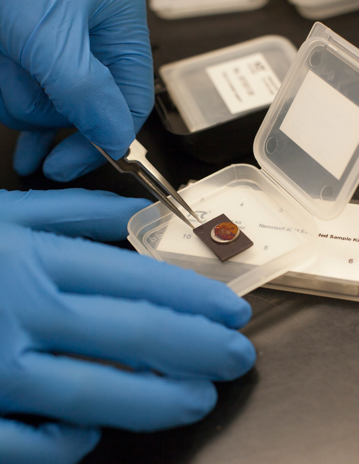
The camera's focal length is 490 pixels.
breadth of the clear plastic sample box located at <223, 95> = 0.049 metres.
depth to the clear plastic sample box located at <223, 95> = 0.233 metres.
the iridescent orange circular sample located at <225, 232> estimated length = 0.010 metres.
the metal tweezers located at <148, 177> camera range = 0.193 metres.
